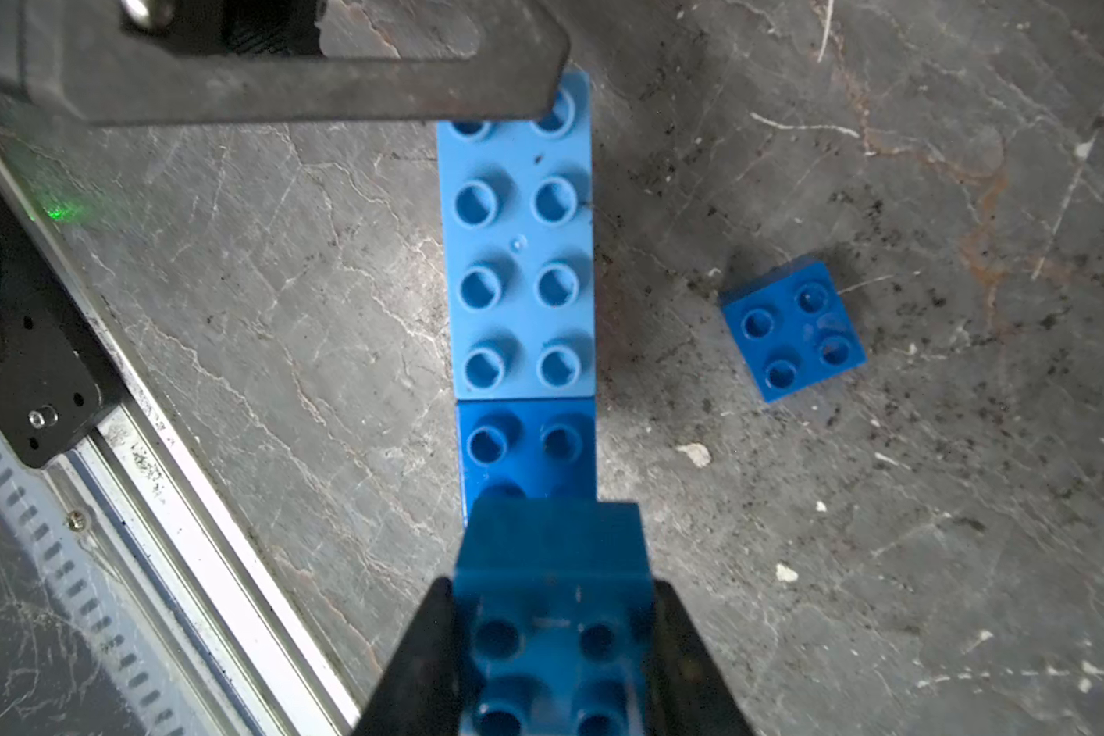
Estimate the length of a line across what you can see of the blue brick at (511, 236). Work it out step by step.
Actual span ≈ 3.1 cm
Opposite edges: (443, 239), (592, 234)
Span in pixels = √((592 - 443)² + (239 - 234)²) = 149 px
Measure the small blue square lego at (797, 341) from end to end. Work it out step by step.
Actual span ≈ 3.4 cm
Opposite edges: (767, 274), (816, 383)
Span in pixels = √((816 - 767)² + (383 - 274)²) = 120 px
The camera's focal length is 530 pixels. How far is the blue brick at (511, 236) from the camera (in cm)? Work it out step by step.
Depth = focal length · actual span / span in pixels = 530 · 3.1 / 149 = 11.0 cm
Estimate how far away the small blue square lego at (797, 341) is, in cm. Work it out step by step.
Depth = focal length · actual span / span in pixels = 530 · 3.4 / 120 = 15.0 cm
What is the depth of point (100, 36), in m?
0.08
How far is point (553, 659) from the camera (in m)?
0.09
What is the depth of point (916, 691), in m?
0.19
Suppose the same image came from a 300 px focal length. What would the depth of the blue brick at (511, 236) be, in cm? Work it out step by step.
Depth = focal length · actual span / span in pixels = 300 · 3.1 / 149 = 6.2 cm
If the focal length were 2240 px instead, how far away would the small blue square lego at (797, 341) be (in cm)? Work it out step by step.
Depth = focal length · actual span / span in pixels = 2240 · 3.4 / 120 = 63.5 cm
